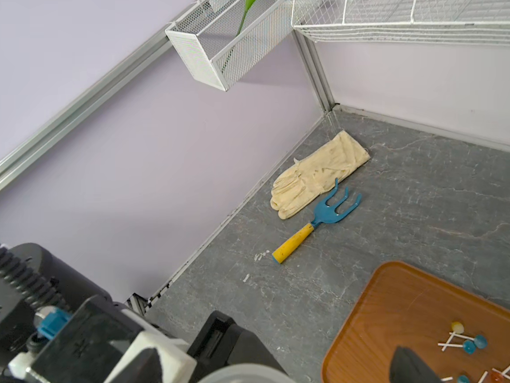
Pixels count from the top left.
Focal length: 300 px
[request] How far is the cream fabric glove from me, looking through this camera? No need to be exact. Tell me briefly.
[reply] Around 71 cm.
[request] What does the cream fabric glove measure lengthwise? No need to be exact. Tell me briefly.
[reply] 24 cm.
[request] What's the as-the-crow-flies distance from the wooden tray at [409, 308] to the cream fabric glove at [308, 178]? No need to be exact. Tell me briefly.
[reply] ~35 cm
